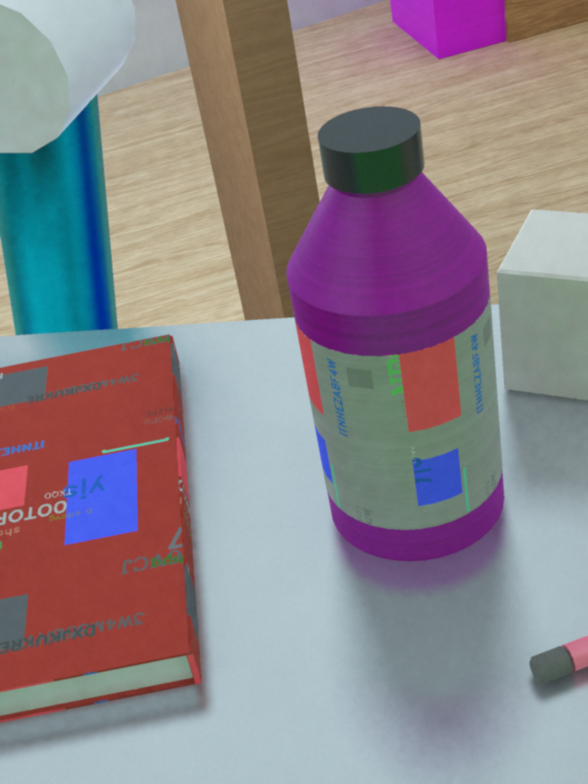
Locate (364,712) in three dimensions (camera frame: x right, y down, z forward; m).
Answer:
(0.021, 0.097, 0.364)

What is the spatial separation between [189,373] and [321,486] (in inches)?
3.96

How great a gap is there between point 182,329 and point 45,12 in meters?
0.148

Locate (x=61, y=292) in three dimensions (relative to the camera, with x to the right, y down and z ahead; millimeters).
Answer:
(-115, -50, 600)

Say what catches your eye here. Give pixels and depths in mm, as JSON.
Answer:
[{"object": "bottle", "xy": [397, 346], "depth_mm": 358}]

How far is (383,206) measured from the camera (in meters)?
0.349

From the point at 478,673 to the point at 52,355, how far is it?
0.266 meters

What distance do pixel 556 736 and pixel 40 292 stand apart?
0.355 meters

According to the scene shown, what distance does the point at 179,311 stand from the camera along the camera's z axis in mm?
2566

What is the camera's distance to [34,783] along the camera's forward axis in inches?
14.27

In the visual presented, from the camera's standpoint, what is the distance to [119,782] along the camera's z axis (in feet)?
1.175

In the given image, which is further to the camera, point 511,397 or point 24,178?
point 24,178

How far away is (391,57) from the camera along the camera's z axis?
11.467ft

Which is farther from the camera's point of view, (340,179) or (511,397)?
(511,397)

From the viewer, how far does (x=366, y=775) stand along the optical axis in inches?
13.65

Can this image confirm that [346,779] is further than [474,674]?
No

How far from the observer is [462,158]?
2922mm

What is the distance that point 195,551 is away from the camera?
1.417ft
